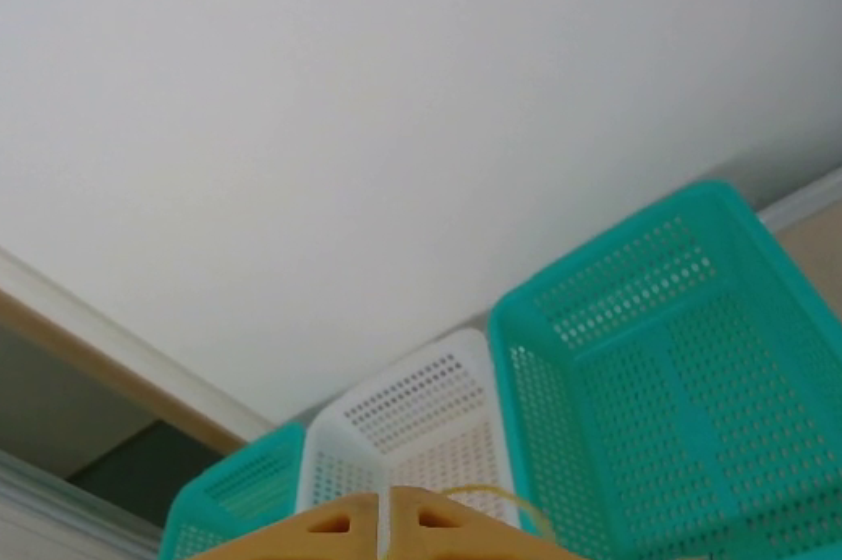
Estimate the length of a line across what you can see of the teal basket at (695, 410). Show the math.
Real size ≈ 25.7 cm
Edge pixels: (559, 536), (836, 320)
Apparent size = √((836 - 559)² + (536 - 320)²) = 351 px
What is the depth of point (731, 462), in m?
0.52
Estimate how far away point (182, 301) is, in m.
0.83
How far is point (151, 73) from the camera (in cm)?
62.6
